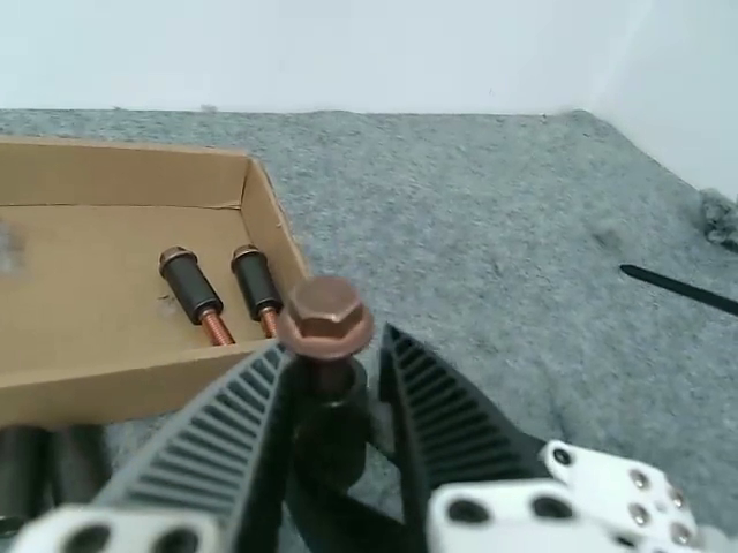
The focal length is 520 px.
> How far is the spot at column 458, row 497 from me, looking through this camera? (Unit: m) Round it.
About 0.07 metres
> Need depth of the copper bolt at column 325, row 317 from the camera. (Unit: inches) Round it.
About 4 inches
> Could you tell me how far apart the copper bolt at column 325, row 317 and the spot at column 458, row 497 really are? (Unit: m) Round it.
About 0.04 metres
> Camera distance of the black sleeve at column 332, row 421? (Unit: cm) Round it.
About 12 centimetres
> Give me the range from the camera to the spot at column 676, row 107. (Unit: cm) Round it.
About 60 centimetres
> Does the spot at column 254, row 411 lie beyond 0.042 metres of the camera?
Yes
